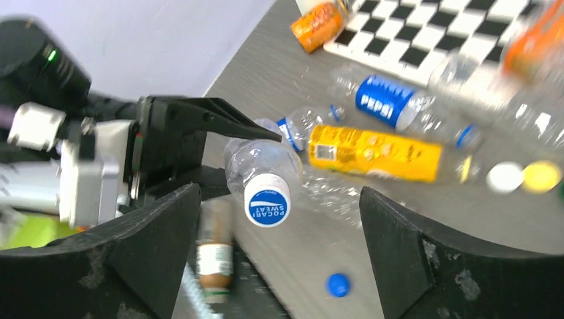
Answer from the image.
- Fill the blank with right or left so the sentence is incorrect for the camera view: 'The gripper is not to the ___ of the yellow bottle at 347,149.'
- Left
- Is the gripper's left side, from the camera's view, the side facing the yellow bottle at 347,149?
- No
